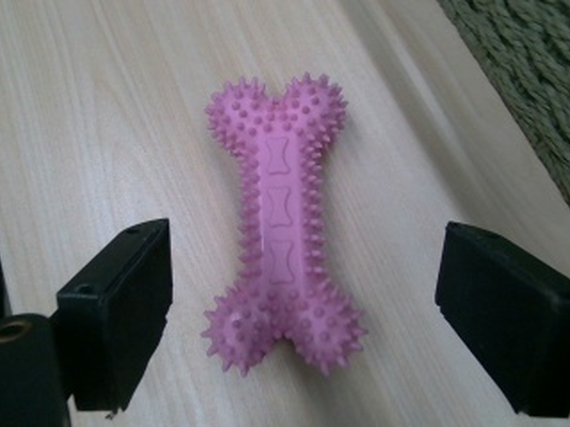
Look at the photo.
[INFO] spiky pink rubber bone toy in frame: yes
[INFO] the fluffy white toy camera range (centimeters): no fluffy white toy visible
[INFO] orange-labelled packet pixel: orange-labelled packet not found
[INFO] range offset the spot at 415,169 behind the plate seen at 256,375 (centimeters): plate not found
